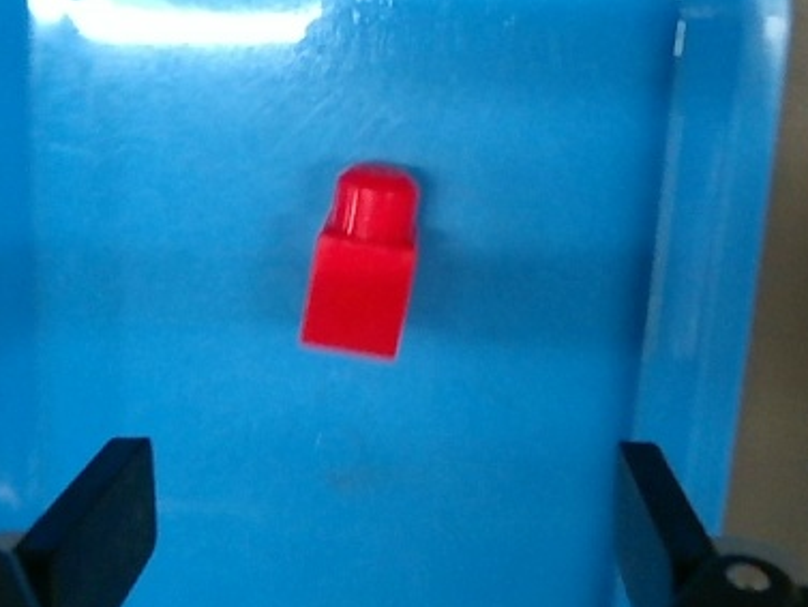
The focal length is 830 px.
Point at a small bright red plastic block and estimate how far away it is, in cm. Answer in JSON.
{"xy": [363, 264], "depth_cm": 25.9}
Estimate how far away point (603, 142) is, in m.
0.28
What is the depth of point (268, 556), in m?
0.31
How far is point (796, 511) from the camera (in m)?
0.31
